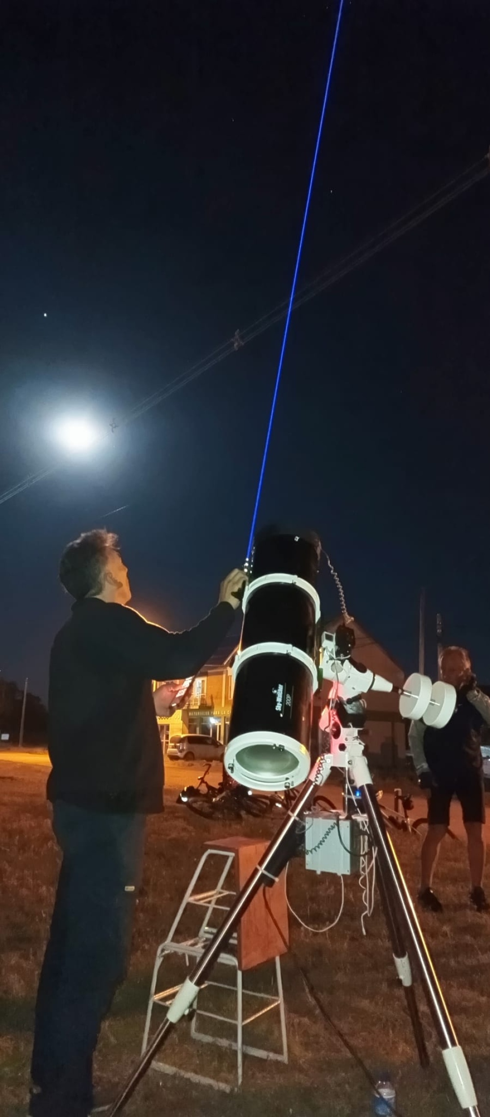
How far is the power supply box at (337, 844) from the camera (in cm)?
283.2
